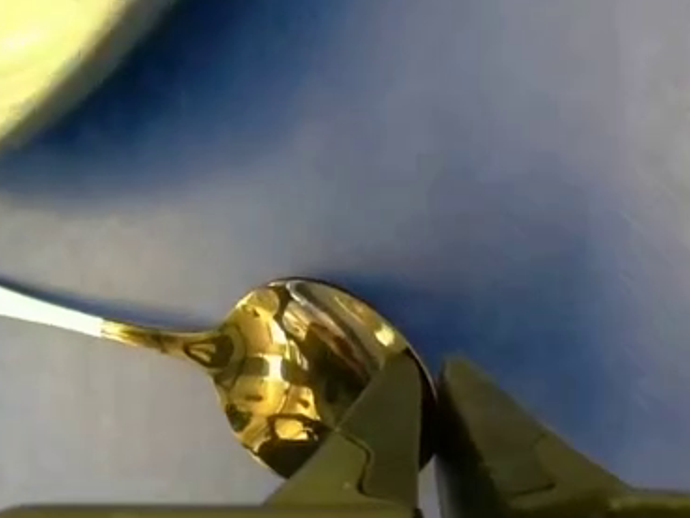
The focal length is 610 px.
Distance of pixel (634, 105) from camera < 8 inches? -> Yes
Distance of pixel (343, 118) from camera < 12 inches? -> Yes
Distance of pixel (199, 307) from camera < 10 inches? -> Yes
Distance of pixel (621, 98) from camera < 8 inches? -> Yes
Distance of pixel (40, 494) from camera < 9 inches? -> Yes
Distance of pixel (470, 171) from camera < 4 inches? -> No
